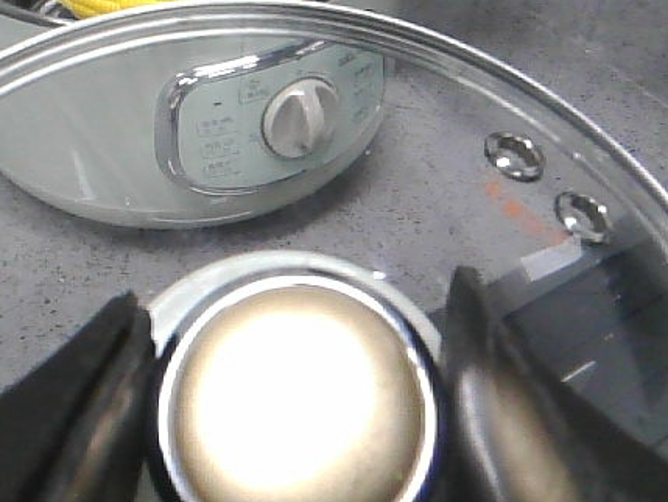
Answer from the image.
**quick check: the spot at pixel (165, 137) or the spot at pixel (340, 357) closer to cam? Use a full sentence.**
Of the spot at pixel (165, 137) and the spot at pixel (340, 357), the lower depth value goes to the spot at pixel (340, 357).

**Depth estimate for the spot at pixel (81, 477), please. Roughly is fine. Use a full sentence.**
The spot at pixel (81, 477) lies at roughly 88mm from the camera.

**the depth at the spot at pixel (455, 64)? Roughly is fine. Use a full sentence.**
The z-distance from the camera to the spot at pixel (455, 64) is 202mm.

